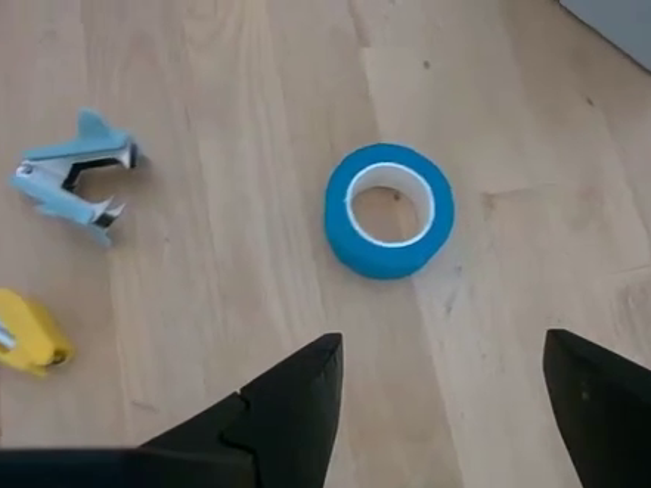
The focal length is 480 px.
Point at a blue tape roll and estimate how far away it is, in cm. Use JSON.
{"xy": [386, 164], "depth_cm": 23.0}
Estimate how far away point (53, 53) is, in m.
0.239
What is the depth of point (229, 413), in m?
0.067
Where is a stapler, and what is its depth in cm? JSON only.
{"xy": [15, 333], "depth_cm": 19.0}
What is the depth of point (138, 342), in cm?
21.3
